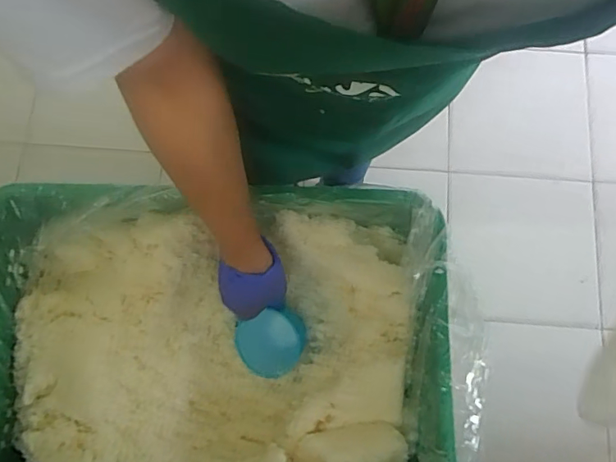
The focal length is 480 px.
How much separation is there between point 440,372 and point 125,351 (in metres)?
0.351

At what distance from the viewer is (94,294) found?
560 mm

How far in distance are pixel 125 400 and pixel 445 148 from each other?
1.080 m

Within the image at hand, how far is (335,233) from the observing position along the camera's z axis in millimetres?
556

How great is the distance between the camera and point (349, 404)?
523mm

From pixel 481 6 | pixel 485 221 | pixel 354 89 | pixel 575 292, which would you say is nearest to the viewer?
pixel 481 6

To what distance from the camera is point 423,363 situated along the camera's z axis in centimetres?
51.3

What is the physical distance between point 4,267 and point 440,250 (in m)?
0.491

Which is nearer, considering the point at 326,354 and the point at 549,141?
the point at 326,354

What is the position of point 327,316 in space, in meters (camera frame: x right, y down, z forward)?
(0.026, 0.110, 0.616)

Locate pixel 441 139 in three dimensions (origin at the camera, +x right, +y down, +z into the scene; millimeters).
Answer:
(383, -261, 1348)

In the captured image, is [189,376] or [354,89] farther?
[189,376]

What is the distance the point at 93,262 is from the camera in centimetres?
57.9

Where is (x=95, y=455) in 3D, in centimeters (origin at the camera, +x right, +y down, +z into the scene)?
(-22.6, 23.9, 51.8)

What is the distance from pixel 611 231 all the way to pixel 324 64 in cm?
126.5

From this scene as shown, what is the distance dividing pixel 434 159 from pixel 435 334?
0.938 metres

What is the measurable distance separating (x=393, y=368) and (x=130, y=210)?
0.342 metres

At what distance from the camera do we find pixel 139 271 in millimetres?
552

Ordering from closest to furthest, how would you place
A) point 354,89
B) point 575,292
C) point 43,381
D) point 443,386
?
point 354,89, point 443,386, point 43,381, point 575,292

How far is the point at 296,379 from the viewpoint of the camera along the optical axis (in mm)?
619

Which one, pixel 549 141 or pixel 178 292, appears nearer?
pixel 178 292

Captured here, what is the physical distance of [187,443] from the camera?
0.565m

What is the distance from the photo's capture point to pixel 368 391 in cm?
52.1
